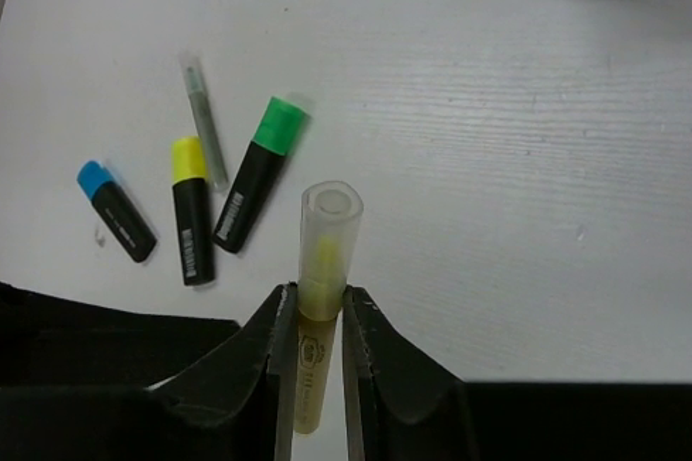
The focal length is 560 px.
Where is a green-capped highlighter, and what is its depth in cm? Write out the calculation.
Location: (278, 130)
Edge pixels: (222, 247), (291, 104)
Size in the image = sqrt((291 - 222)^2 + (247 - 104)^2) = 159 px
Physical size: about 10.3 cm
Depth = focal length * physical size / size in the image = 560 * 10.3 / 159 = 36.3 cm
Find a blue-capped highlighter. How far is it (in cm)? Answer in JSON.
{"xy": [112, 202], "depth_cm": 43.7}
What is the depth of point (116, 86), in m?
0.482
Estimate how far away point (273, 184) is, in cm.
36.6
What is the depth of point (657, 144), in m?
0.247
